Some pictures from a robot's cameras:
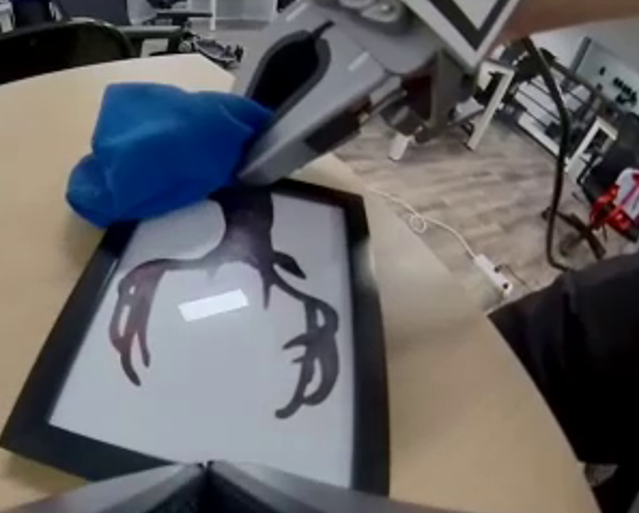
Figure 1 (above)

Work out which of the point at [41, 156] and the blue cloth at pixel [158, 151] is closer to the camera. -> blue cloth at pixel [158, 151]
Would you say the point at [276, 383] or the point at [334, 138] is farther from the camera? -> point at [334, 138]
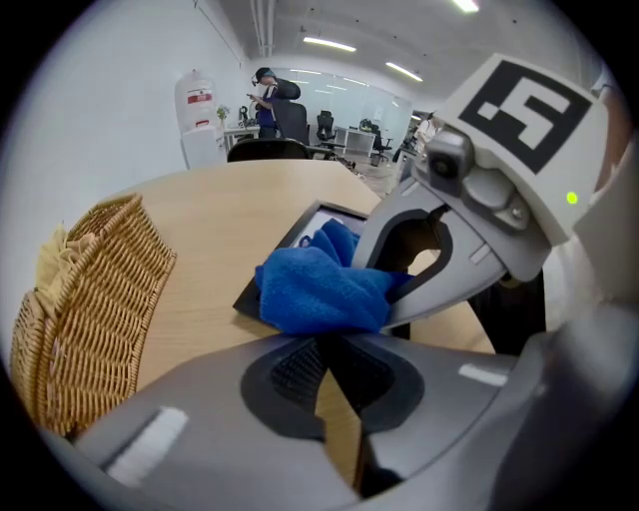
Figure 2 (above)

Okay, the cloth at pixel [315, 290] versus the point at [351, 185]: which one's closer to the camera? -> cloth at pixel [315, 290]
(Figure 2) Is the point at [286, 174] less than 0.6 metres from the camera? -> yes
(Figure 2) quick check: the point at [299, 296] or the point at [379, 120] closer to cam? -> point at [299, 296]
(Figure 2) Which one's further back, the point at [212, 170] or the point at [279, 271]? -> point at [212, 170]
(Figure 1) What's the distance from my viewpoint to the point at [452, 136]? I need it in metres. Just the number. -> 2.899
